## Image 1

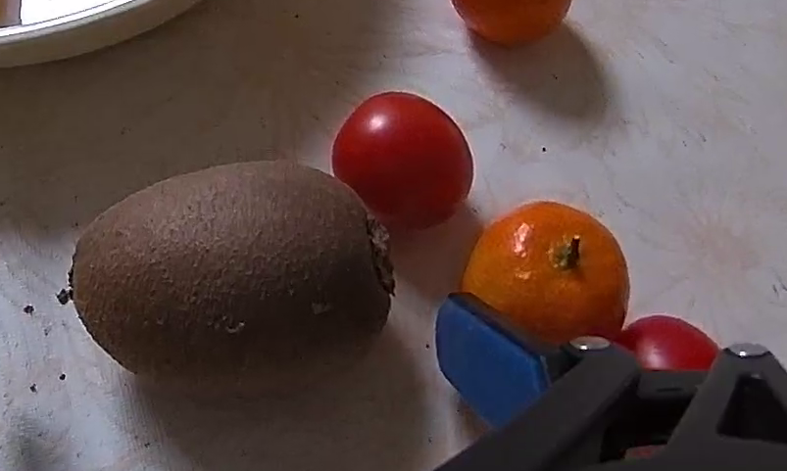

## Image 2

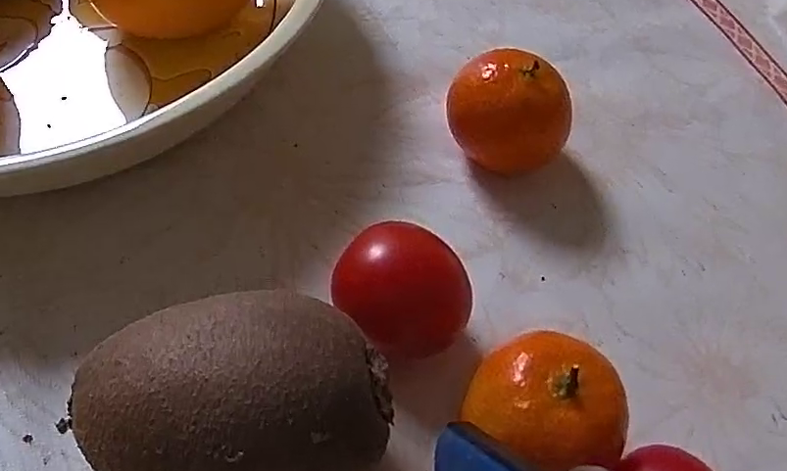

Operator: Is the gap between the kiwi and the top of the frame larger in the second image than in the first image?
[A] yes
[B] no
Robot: A
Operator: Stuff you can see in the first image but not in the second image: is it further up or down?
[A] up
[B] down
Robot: B
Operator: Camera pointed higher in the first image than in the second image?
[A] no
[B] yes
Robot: A
